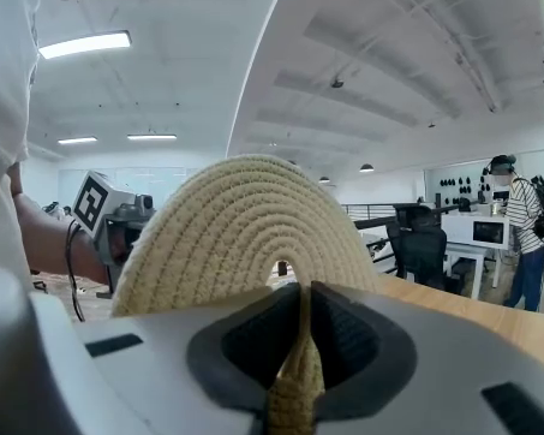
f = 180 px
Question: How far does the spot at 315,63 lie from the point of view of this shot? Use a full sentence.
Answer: The range from the camera to the spot at 315,63 is 243.2 cm.

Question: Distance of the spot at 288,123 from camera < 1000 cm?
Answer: yes

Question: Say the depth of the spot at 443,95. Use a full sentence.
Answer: The z-distance from the camera to the spot at 443,95 is 246.7 cm.

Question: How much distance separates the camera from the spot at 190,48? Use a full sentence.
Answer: From the viewpoint of this photo, the spot at 190,48 is 210.3 cm away.

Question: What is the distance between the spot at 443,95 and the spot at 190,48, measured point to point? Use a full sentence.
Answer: The straight-line distance between the spot at 443,95 and the spot at 190,48 is 535.0 cm.

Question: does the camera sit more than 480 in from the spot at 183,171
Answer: no

